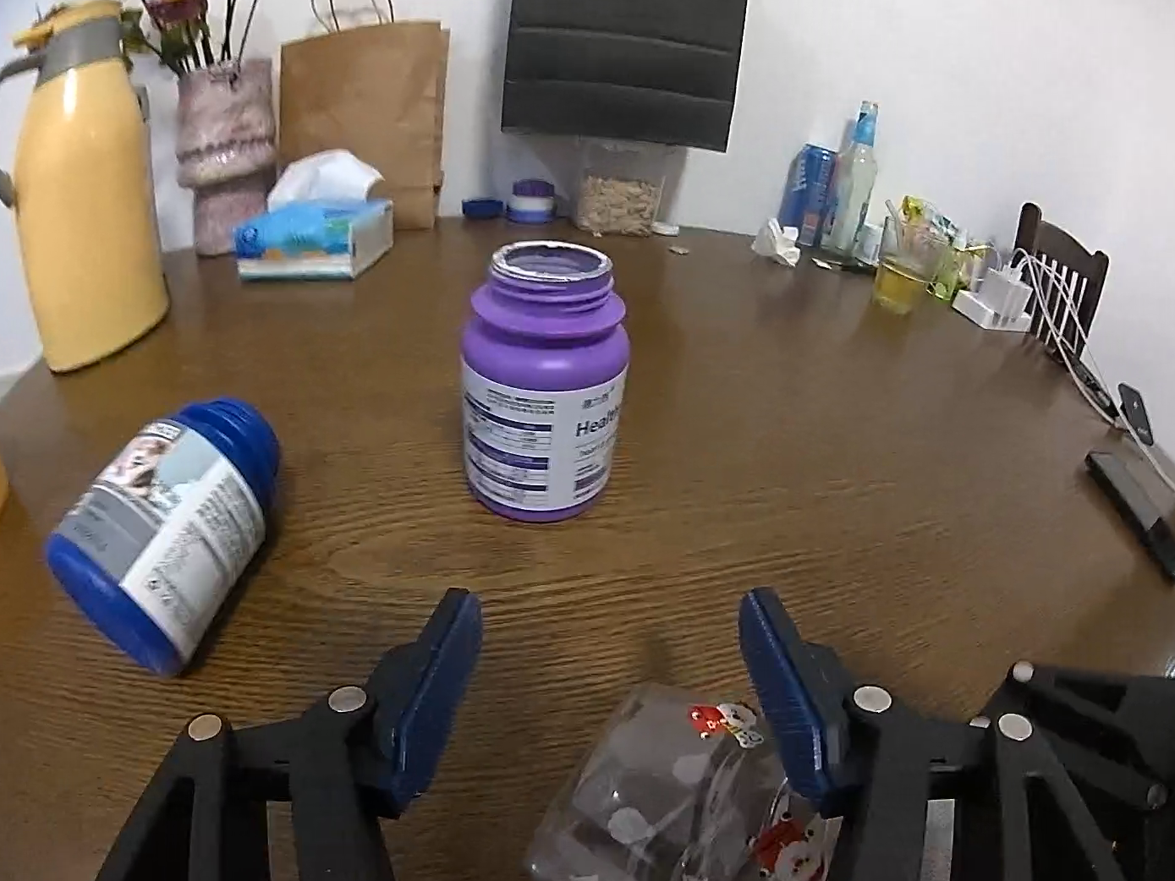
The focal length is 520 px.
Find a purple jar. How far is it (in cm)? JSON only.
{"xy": [543, 342], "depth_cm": 16.4}
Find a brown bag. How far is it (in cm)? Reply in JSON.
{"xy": [359, 90], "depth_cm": 43.1}
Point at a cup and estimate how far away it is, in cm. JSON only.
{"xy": [900, 292], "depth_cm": 52.7}
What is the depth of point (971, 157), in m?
0.67
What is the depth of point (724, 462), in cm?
25.8
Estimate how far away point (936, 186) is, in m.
0.70
